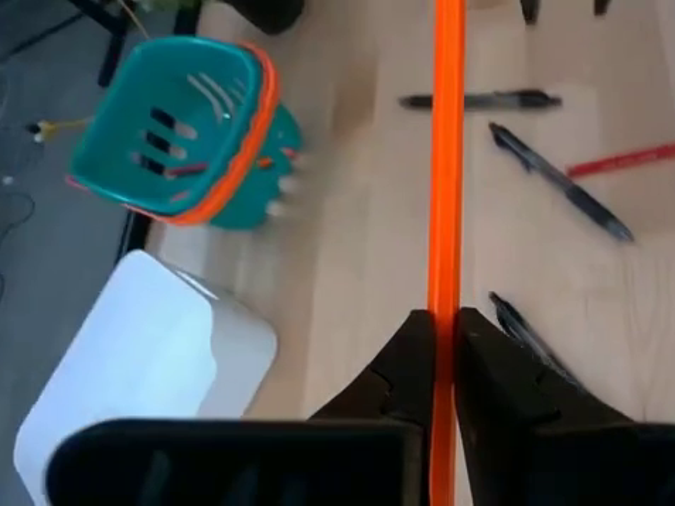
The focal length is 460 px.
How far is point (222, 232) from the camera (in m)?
0.47
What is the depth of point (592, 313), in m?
0.29
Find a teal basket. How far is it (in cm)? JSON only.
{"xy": [167, 130], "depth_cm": 53.1}
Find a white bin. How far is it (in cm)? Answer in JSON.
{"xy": [167, 358], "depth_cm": 44.2}
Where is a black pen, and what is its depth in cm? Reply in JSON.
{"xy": [507, 140], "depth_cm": 34.9}
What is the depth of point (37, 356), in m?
2.11
